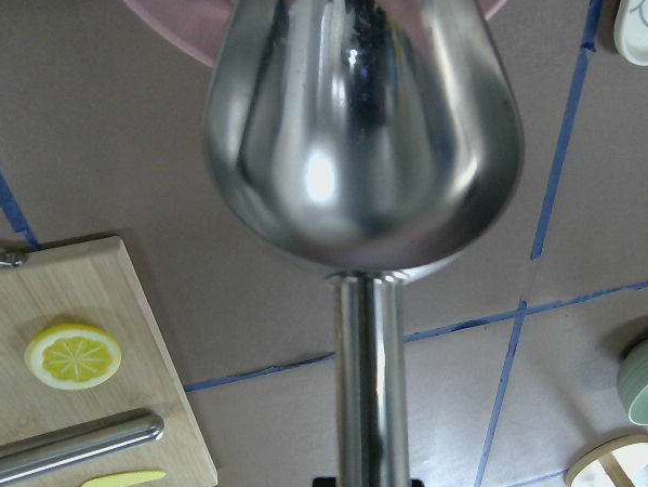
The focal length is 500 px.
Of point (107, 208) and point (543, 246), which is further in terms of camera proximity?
point (543, 246)

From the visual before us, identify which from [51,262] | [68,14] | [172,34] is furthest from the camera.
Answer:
[51,262]

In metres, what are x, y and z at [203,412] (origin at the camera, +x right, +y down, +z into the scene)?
(-0.117, 0.165, 0.489)

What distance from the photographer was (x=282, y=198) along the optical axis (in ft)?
0.332

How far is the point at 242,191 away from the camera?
108 mm

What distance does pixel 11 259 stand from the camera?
331 mm

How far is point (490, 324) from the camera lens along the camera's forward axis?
1.676ft

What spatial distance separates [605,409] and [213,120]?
0.753 meters

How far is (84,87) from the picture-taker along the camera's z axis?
0.286 m

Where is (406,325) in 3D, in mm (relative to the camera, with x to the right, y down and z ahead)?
(79, 78, 481)

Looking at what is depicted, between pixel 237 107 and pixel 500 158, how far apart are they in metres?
0.057

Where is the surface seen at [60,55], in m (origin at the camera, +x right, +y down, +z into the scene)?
(-0.145, -0.103, 0.273)

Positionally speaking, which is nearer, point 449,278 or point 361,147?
point 361,147

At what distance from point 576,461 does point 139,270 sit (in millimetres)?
735

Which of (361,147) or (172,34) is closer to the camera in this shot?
(361,147)

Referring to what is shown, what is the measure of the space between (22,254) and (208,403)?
22.6 cm

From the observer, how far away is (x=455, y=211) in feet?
0.335

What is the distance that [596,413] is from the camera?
2.271 ft

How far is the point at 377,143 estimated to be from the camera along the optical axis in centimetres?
9.5

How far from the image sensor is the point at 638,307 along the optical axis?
0.556 m

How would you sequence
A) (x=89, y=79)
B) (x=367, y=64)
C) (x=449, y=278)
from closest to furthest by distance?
(x=367, y=64) < (x=89, y=79) < (x=449, y=278)

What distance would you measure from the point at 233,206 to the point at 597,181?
40.4cm
